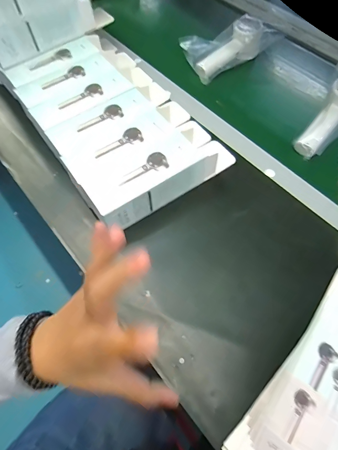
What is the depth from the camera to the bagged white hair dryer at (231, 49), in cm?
62.3
